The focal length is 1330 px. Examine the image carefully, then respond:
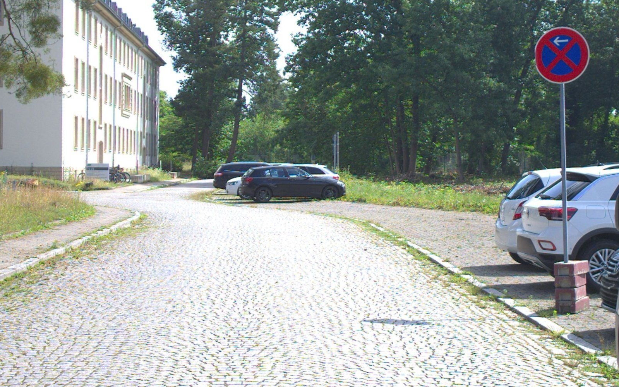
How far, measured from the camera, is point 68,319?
13.0 metres

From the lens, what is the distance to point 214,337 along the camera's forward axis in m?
11.6

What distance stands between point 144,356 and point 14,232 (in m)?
14.3

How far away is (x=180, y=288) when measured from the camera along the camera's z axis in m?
15.9

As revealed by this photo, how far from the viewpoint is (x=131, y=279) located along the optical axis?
17081 millimetres

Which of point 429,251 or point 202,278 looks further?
point 429,251

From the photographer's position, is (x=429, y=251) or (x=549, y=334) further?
(x=429, y=251)

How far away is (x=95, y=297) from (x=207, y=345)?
4.18 meters

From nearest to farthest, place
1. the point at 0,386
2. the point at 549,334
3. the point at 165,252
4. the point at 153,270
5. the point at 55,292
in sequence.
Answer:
the point at 0,386 < the point at 549,334 < the point at 55,292 < the point at 153,270 < the point at 165,252

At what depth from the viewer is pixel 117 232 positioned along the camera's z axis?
28.0 metres

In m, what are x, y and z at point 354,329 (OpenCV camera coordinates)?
(0.41, 1.24, 12.17)

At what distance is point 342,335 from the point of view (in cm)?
1181

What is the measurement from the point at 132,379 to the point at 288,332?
9.38 feet

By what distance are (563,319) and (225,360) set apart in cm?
468

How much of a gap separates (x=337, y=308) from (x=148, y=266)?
5762mm

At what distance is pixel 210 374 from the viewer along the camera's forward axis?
951 cm

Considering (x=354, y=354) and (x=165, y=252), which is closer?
(x=354, y=354)

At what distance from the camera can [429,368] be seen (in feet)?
33.1

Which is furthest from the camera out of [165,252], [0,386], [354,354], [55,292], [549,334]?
[165,252]

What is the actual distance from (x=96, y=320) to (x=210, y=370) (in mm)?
3255

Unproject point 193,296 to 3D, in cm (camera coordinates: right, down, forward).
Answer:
(-130, 115, 1492)

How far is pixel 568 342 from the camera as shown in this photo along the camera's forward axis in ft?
40.1

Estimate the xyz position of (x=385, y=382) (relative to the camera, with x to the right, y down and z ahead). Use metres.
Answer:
(0.53, 1.32, 9.39)
